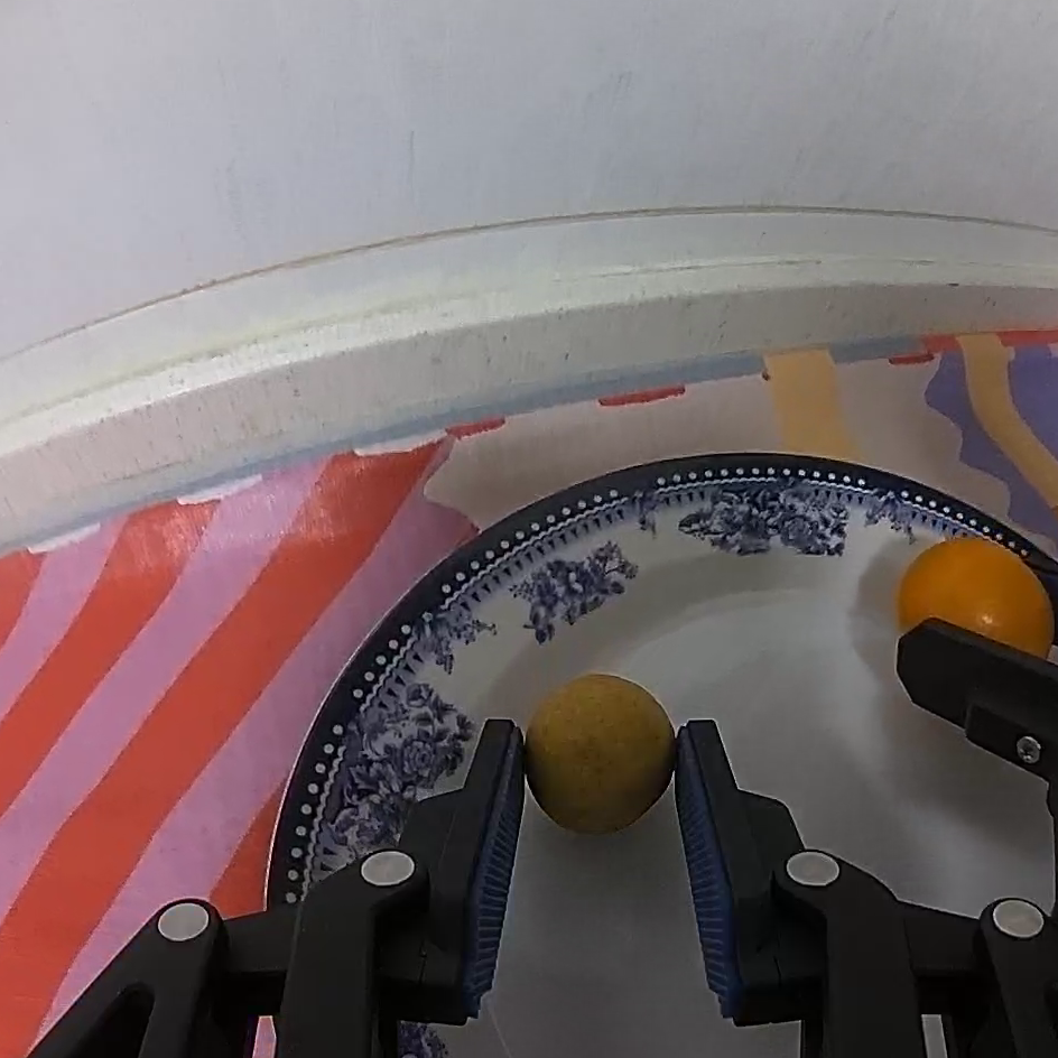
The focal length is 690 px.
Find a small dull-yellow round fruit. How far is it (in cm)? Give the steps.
Location: (596, 736)
Endpoints: (599, 674), (599, 833)
Size in pixels = 833 - 674 = 159 px
Actual size ≈ 2.8 cm
Depth = focal length · actual size / size in pixels = 690 · 2.8 / 159 = 12.2 cm
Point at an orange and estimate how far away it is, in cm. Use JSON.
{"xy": [976, 585], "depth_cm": 12.7}
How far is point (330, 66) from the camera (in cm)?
11.2
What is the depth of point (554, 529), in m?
0.160
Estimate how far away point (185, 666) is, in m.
0.143
